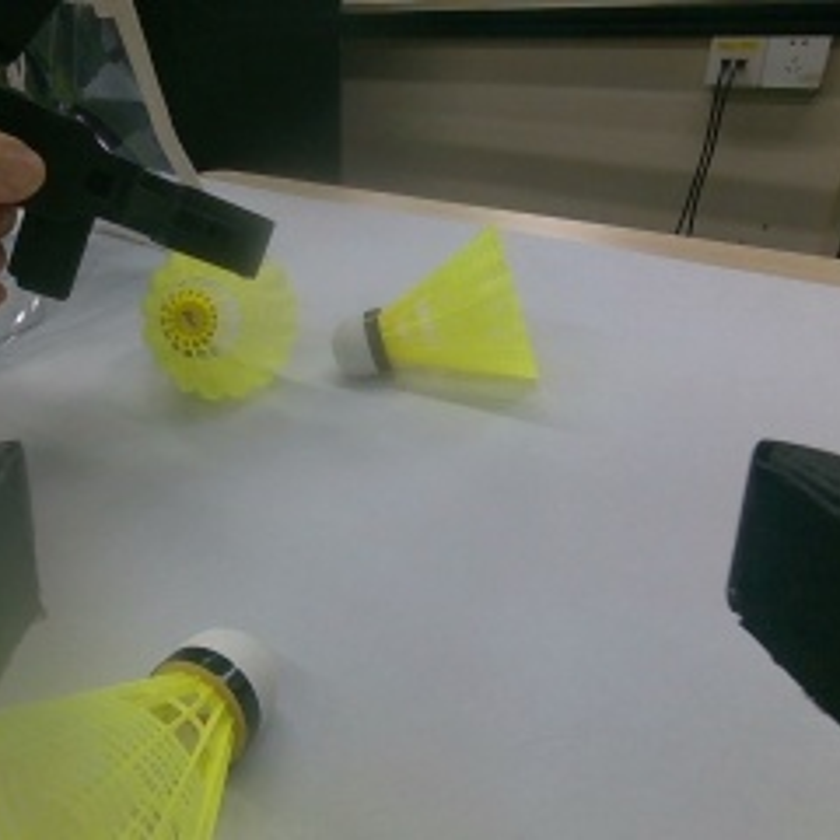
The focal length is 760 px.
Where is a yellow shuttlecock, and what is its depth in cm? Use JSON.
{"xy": [453, 327], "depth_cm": 29.4}
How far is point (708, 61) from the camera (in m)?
1.284
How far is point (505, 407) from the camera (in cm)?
29.7
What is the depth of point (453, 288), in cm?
29.9
